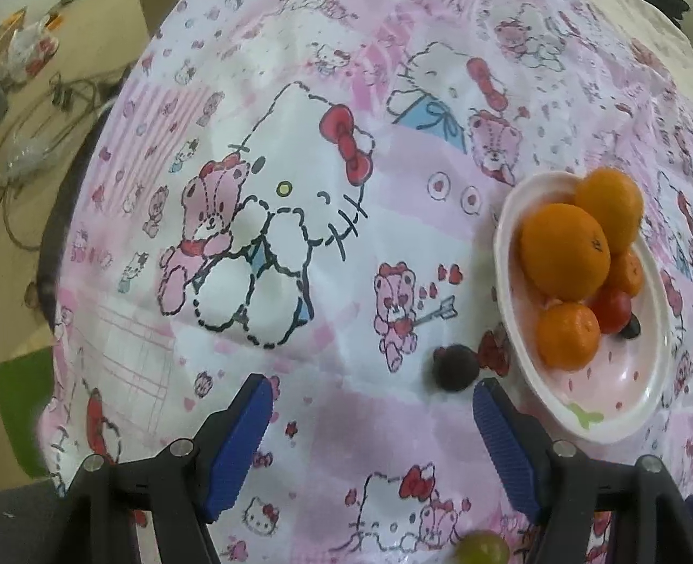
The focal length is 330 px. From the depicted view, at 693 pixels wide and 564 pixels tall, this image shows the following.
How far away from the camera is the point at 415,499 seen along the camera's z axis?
0.467 feet

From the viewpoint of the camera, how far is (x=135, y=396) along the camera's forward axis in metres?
0.12

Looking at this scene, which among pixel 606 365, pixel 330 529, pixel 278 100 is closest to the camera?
pixel 330 529

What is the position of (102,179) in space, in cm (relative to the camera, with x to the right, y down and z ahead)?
(-17.1, -7.2, 17.8)

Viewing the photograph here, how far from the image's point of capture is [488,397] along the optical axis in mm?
97

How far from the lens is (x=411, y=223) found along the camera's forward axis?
0.18 meters

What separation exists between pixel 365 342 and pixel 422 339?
0.03 metres

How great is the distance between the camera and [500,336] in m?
0.17

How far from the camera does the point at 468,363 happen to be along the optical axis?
155 mm

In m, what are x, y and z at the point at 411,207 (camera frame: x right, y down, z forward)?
(0.035, -0.041, 0.178)

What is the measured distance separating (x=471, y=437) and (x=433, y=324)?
6.7 cm

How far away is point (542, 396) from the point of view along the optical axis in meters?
0.14

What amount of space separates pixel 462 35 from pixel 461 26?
21mm

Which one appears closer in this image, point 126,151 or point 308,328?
point 308,328

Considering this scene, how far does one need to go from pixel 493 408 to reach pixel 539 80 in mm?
313

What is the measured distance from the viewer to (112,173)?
181 millimetres

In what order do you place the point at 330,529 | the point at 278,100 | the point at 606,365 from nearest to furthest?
the point at 330,529, the point at 278,100, the point at 606,365

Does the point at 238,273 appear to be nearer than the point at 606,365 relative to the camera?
Yes

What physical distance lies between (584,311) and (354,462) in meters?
0.15

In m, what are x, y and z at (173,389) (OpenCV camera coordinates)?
(-0.077, 0.046, 0.126)

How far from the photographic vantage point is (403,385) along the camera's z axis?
0.16m

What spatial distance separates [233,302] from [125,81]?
0.20 meters

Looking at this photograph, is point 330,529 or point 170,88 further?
point 170,88
